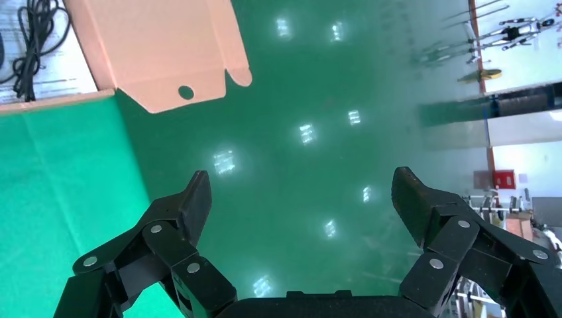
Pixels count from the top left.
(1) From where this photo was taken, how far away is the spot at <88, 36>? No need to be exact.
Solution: Looks like 38 cm.
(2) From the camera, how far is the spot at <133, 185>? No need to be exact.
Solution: Somewhere near 43 cm.
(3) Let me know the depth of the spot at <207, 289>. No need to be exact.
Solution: It's about 8 cm away.
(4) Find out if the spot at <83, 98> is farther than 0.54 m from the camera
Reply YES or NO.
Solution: NO.
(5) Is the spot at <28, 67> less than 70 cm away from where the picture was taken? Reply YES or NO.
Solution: YES.
